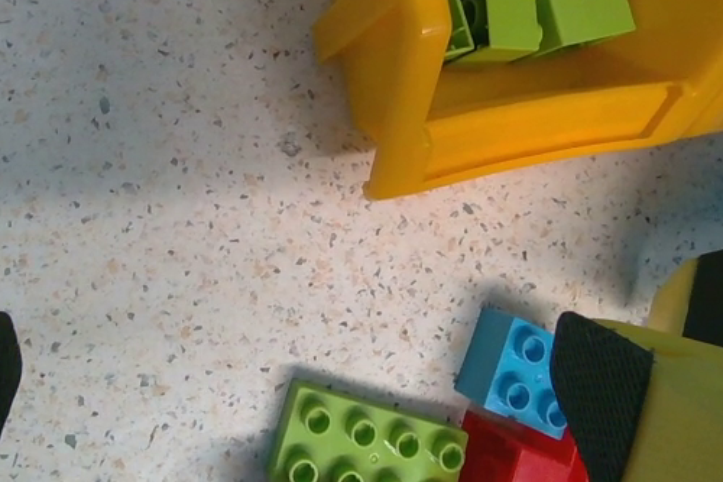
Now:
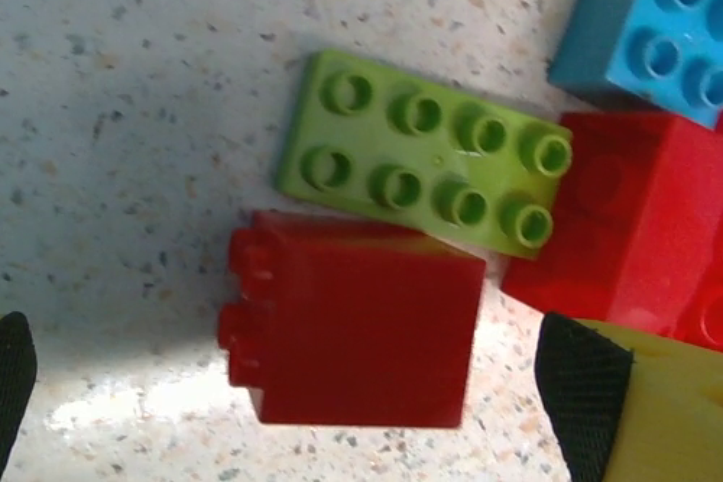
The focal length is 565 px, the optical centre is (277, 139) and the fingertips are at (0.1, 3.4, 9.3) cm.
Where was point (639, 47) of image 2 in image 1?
[506, 385]
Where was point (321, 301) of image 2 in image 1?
out of view
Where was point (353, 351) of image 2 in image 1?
out of view
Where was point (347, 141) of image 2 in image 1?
[313, 449]
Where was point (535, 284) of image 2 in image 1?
out of view
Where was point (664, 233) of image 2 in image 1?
out of view
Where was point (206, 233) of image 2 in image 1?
out of view
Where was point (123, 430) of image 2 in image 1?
out of view
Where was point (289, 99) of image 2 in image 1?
[277, 410]
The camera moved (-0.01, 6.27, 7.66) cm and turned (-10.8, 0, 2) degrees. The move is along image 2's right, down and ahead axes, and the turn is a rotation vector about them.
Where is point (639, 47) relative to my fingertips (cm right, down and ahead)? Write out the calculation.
Match in image 1: (506, 385)
Lens distortion: small
Without the rotation = (506, 385) rotated by (10.8, 0, -2) degrees = (499, 259)
Disparity in y = 259 - 47 = 212 px
Pixels from centre = 259 - 139 = 120 px
Depth = (focal length · move down - pixels from centre · move ahead) / disparity = (565 · 6.27 - 120 · 7.66) / 212 = (3542.55 - 919.2) / 212 = 2623.35 / 212 = 12.4 cm
Right of the camera ≈ 8.1 cm
Down from the camera ≈ -2.1 cm
Offset = (right, down, depth) - fingertips = (8.1, -2.1, 12.4) - (0.1, 3.4, 9.3) = (8.0, -5.5, 3.1) cm
Would closing now pinch that exact spot? no
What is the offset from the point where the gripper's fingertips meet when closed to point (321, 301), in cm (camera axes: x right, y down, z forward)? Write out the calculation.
Match in image 1: out of view, so can't triangulate
Depth by eye ≈ 9.3 cm
Right of the camera = (x - centre x) · depth / focal length = (321 - 277) · 9.3 / 565 = 0.7 cm
Down from the camera = (y - centre y) · depth / focal length = (301 - 139) · 9.3 / 565 = 2.7 cm
Offset = (right, down, depth) - fingertips = (0.7, 2.7, 9.3) - (0.1, 3.4, 9.3) = (0.6, -0.7, 0.0) cm
Would closing now pinch that exact spot? yes
